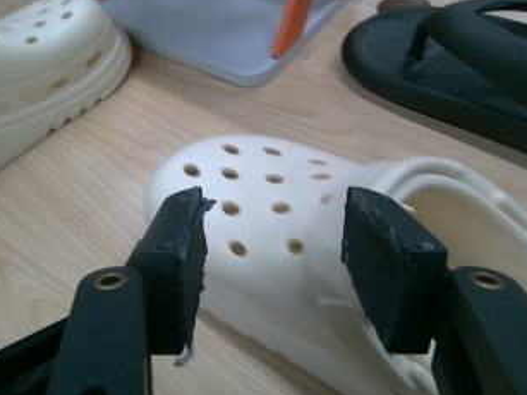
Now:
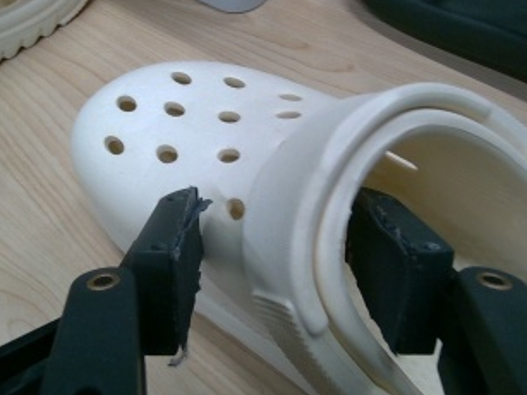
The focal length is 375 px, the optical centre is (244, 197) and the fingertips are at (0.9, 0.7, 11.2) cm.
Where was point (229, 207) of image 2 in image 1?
[287, 244]
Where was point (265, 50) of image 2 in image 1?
[278, 118]
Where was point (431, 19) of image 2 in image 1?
[411, 92]
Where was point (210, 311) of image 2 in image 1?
[260, 333]
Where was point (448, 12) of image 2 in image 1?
[424, 87]
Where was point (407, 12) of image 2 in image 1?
[391, 86]
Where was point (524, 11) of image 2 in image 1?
[478, 86]
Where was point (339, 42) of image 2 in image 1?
[338, 109]
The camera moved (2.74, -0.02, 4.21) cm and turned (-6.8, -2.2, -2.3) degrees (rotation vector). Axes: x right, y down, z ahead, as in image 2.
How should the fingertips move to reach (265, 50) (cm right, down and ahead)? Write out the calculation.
Match in image 1: (278, 118)
Lens distortion: small
Without the rotation = (278, 118) rotated by (6.8, 2.2, 2.3) degrees = (298, 71)
Parallax in x = 298 - 265 = 33 px
Pixels from centre = 298 - 244 = 54 px
Depth = (focal length * move right - pixels from centre * move ahead) / parallax = (375 * 2.74 - 54 * 4.21) / 33 = (1027.5 - 227.34) / 33 = 800.16 / 33 = 24.2 cm
Right of the camera = (x - centre x) * depth / focal length = (265 - 244) * 24.2 / 375 = 1.4 cm
Down from the camera = (y - centre y) * depth / focal length = (50 - 197) * 24.2 / 375 = -9.5 cm
Offset = (right, down, depth) - fingertips = (1.4, -9.5, 24.2) - (0.9, 0.7, 11.2) = (0.5, -10.2, 13.0) cm
If I closed now, would that point be between the fingertips? no
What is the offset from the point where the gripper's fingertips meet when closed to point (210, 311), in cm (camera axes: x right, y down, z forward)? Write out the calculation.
Match in image 1: (260, 333)
Lens distortion: small
Without the rotation = (260, 333) rotated by (6.8, 2.2, 2.3) degrees = (269, 286)
Parallax in x = 269 - 210 = 59 px
Pixels from centre = 269 - 244 = 25 px
Depth = (focal length * move right - pixels from centre * move ahead) / parallax = (375 * 2.74 - 25 * 4.21) / 59 = (1027.5 - 105.25) / 59 = 922.25 / 59 = 15.6 cm
Right of the camera = (x - centre x) * depth / focal length = (210 - 244) * 15.6 / 375 = -1.4 cm
Down from the camera = (y - centre y) * depth / focal length = (311 - 197) * 15.6 / 375 = 4.7 cm
Offset = (right, down, depth) - fingertips = (-1.4, 4.7, 15.6) - (0.9, 0.7, 11.2) = (-2.3, 4.0, 4.4) cm
If I closed now, would that point be between the fingertips? no
